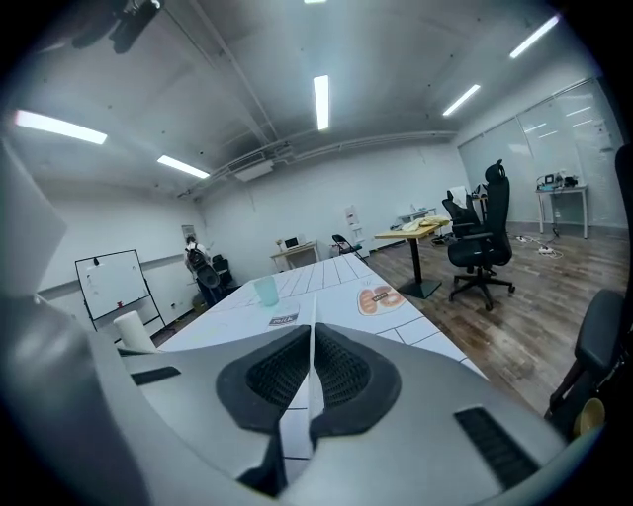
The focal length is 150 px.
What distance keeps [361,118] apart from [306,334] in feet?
13.887

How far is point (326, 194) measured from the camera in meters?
3.676

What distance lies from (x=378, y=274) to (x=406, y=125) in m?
4.044

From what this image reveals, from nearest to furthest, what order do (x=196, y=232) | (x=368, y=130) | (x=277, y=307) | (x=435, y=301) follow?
(x=277, y=307) → (x=435, y=301) → (x=368, y=130) → (x=196, y=232)

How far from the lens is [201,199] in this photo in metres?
4.041

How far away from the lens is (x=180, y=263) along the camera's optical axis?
9.779ft

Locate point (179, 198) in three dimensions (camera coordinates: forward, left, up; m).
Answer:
(3.229, 3.766, 1.450)

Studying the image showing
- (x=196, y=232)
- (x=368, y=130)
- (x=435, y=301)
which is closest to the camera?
(x=435, y=301)

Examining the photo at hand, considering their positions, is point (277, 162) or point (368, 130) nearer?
point (368, 130)

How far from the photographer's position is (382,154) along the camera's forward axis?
3411 mm

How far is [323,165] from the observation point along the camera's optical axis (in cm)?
361.6

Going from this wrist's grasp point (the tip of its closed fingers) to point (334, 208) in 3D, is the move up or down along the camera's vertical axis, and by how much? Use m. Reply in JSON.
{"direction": "up", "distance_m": 1.112}

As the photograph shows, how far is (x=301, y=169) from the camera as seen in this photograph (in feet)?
12.092

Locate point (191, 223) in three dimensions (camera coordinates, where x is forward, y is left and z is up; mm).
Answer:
(3572, 3530, 750)

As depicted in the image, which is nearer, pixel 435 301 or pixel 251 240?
pixel 435 301

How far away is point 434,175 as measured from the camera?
326.9cm

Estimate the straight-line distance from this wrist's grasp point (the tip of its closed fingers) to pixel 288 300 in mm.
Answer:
452

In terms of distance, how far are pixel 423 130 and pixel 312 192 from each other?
3595 millimetres

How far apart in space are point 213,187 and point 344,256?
4924 mm

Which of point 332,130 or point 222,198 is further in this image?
point 222,198

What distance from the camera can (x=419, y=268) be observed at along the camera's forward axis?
5.016ft

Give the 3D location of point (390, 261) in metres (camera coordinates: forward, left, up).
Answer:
(2.816, -1.528, -0.233)

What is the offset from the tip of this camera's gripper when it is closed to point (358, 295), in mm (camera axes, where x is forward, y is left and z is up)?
(306, -135, -81)

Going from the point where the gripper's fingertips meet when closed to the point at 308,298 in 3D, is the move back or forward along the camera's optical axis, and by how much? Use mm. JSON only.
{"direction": "forward", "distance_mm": 393}

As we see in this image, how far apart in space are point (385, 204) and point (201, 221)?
5360mm

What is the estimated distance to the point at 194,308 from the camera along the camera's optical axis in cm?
300.6

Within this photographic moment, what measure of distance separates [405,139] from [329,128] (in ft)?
7.061
